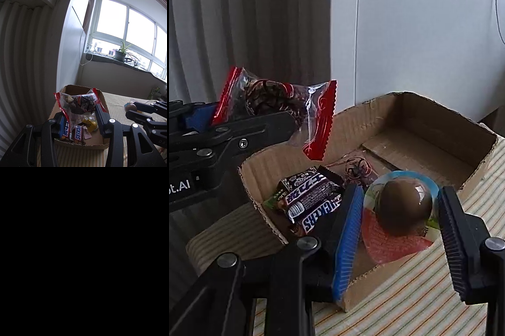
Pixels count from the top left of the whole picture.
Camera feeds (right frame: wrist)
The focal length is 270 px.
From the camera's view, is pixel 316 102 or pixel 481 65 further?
pixel 481 65

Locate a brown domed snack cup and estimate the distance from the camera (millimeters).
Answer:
(403,206), 112 millimeters

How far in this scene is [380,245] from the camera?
12.2 cm

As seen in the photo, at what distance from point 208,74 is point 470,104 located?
1.778 feet

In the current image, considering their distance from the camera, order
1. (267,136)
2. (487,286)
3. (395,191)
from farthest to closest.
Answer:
(267,136), (395,191), (487,286)

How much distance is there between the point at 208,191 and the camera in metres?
0.099

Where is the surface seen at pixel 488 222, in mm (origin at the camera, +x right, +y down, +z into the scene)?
(164, 67, 262)

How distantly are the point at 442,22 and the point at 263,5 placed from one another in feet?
0.892

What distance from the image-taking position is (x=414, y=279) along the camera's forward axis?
0.226m

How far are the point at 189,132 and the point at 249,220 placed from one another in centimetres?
15.7

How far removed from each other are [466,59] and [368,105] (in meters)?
0.259

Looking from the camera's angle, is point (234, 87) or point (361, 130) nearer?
point (234, 87)

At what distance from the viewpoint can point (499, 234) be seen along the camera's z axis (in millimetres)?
248

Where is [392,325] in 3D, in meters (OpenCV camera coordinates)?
(0.037, 0.135, 0.196)

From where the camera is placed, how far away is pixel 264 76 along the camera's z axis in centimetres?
38.3

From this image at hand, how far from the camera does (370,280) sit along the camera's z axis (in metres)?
0.191

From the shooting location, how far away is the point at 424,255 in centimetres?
24.4

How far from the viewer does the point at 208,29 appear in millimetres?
297

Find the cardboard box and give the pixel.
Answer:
(431, 150)
